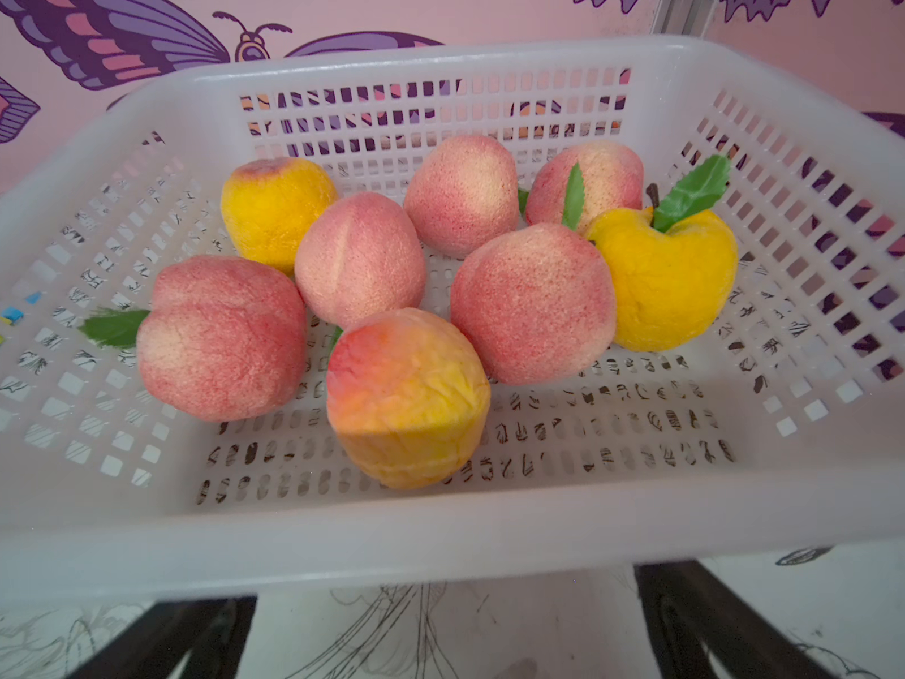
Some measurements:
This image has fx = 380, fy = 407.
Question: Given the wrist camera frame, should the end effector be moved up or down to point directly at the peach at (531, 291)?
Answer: up

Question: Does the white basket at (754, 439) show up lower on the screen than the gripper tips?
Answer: no

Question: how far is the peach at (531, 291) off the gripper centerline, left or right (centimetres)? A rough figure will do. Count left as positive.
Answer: -3

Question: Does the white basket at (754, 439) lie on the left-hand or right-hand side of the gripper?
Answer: right

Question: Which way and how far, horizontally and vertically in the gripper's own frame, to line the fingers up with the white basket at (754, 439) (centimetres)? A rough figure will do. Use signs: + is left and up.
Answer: [-15, -4]

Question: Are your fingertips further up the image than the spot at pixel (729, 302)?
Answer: no

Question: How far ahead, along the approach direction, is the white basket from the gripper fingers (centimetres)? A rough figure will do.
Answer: 8

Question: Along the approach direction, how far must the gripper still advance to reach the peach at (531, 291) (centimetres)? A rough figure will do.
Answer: 8

